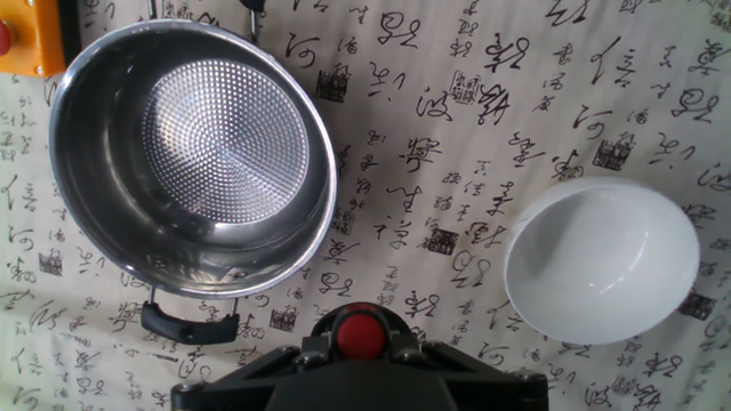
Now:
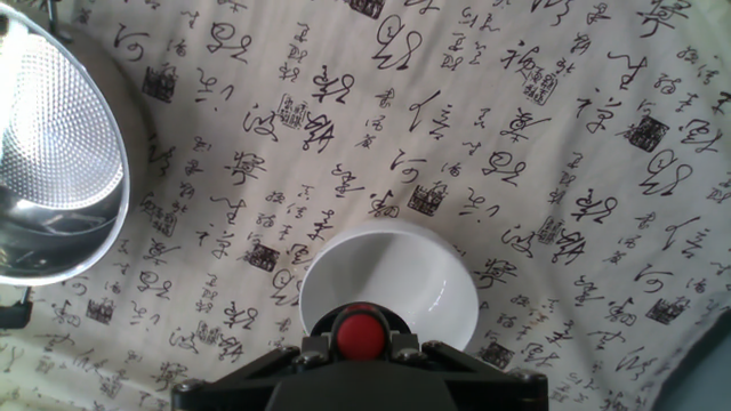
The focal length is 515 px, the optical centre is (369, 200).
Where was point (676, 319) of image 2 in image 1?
out of view
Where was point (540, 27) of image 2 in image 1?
out of view
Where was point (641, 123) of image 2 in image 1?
out of view
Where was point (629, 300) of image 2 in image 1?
out of view
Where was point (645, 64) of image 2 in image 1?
out of view
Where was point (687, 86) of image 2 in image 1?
out of view
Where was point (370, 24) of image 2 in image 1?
out of view
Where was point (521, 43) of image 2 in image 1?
out of view
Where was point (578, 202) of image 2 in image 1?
out of view
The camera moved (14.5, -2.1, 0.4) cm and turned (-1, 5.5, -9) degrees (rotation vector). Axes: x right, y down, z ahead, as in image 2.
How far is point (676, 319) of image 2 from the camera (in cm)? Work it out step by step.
Match in image 1: out of view, so can't triangulate
Depth by eye: about 59.5 cm
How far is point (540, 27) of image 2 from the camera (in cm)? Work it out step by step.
Match in image 1: out of view, so can't triangulate
Depth by eye: about 48.6 cm
